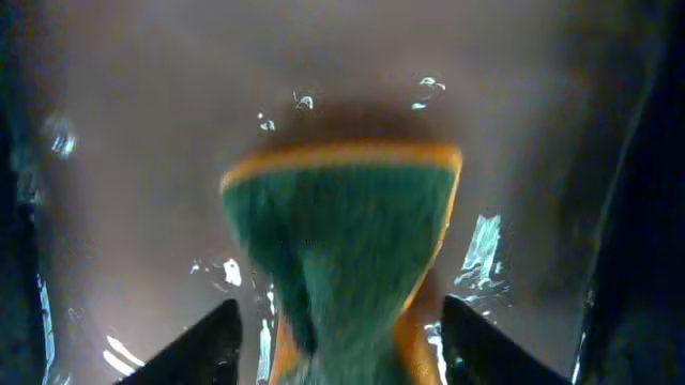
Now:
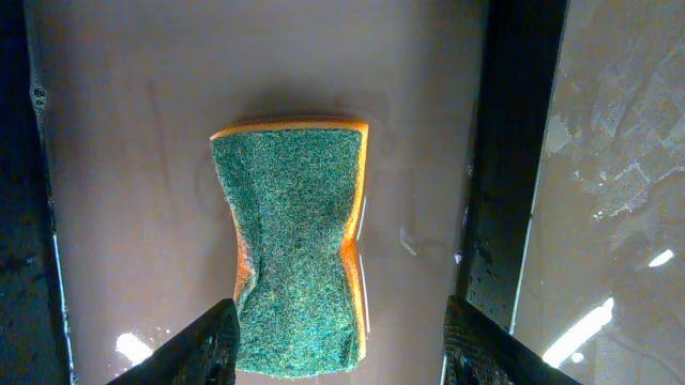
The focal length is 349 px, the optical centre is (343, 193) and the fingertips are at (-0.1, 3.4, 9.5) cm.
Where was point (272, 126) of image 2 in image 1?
[310, 159]
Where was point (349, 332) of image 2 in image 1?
out of view
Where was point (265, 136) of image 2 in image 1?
[301, 176]
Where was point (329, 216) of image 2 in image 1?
[396, 291]
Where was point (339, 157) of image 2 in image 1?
[417, 209]
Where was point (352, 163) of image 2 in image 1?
[436, 217]
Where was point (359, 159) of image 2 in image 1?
[445, 210]
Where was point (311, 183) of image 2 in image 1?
[374, 246]
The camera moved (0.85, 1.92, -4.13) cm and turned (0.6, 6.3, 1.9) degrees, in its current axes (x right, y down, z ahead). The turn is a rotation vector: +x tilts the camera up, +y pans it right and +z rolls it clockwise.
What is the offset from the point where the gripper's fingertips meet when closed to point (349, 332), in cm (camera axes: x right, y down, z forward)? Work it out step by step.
Match in image 1: out of view, so can't triangulate
Depth ~ 13.3 cm
Right of the camera = (x - centre x) * depth / focal length = (349 - 343) * 13.3 / 349 = 0.2 cm
Down from the camera = (y - centre y) * depth / focal length = (332 - 193) * 13.3 / 349 = 5.3 cm
Offset = (right, down, depth) - fingertips = (0.2, 5.3, 13.3) - (-0.1, 3.4, 9.5) = (0.3, 1.9, 3.8) cm
Would closing now pinch that exact spot? no
